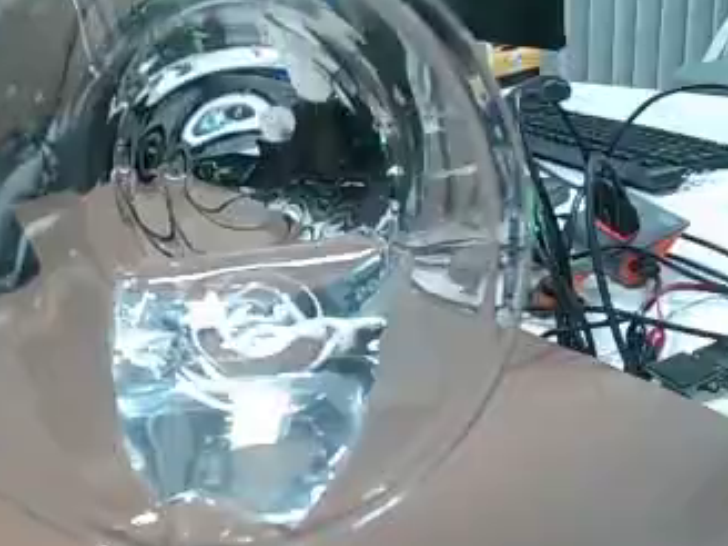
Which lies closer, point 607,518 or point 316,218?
point 316,218

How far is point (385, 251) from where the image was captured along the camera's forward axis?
196mm

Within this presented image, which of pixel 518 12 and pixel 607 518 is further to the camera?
pixel 518 12

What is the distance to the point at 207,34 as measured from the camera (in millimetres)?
190

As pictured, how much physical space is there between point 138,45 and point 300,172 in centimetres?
4.4

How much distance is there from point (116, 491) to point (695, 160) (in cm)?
83.8

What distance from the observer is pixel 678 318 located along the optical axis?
61.0 cm

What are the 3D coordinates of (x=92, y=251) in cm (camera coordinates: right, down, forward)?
(-6.2, -0.5, 19.3)

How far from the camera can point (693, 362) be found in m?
0.541

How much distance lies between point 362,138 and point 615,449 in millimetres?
327

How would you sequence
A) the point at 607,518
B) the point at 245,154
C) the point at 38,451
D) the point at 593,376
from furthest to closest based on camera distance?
the point at 593,376 → the point at 607,518 → the point at 245,154 → the point at 38,451

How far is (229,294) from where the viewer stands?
0.198 meters

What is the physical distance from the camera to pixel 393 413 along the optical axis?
18.8 cm

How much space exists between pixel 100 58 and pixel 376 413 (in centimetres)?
9.7

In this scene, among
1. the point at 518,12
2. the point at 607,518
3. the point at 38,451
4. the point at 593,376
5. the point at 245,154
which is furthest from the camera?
the point at 518,12

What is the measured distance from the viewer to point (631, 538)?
0.397m

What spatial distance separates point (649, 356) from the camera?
1.846ft

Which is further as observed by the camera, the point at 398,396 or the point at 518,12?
the point at 518,12

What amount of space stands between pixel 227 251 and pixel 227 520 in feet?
0.204

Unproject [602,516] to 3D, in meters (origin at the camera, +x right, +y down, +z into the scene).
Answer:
(0.114, 0.118, 0.413)

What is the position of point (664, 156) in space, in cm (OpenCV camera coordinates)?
(30.6, -11.7, 92.7)

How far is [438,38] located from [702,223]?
2.125 ft

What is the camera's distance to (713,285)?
2.129 feet
